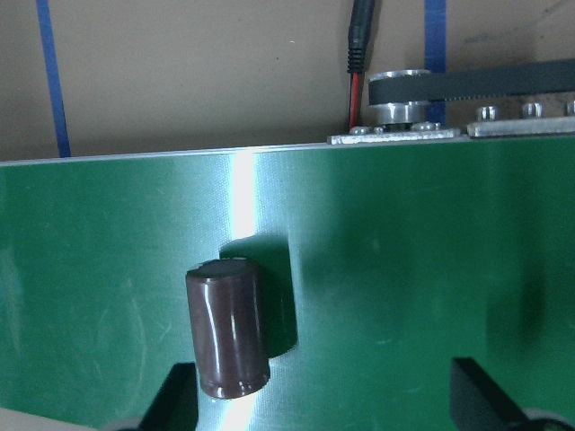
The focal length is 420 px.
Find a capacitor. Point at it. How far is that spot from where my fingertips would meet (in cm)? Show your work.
Where the fingertips would meet: at (320, 369), depth ≈ 16.0 cm
Capacitor: at (232, 363), depth ≈ 16.7 cm
Forward = object depth - fingertip depth = 16.7 - 16.0 = 0.7 cm
Right of the fingertips ≈ -3.5 cm
Down from the fingertips ≈ 0.0 cm
Total distance = √(forward² + right² + down²) = √(0.7² + (-3.5)² + 0.0²) = 3.6 cm
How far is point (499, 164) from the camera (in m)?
0.15
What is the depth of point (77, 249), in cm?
21.4
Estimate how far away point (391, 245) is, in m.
0.17
